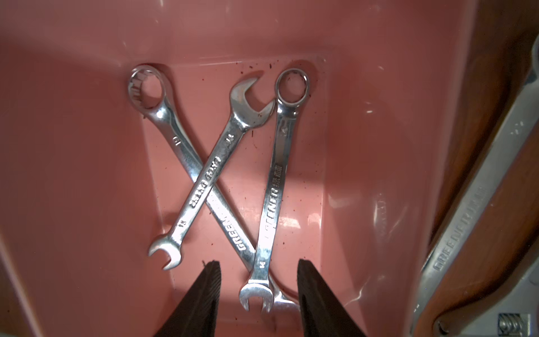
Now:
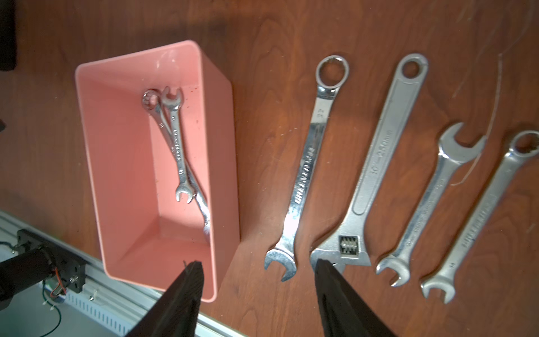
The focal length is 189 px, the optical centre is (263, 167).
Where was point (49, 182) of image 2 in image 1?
out of view
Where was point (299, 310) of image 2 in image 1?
out of view
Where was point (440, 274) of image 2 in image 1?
out of view
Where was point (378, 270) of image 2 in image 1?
out of view
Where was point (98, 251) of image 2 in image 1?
out of view
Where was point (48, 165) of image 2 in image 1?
out of view
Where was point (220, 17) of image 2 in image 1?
out of view
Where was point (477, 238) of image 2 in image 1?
out of view
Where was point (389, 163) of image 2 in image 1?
out of view
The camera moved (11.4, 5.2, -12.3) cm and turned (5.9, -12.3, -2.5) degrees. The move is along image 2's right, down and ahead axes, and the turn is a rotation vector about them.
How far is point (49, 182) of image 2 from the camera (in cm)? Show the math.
Match in image 1: out of view, so can't triangulate
Estimated depth ≈ 37.0 cm
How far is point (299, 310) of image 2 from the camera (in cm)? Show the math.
Match in image 1: out of view, so can't triangulate
Estimated depth ≈ 25.7 cm
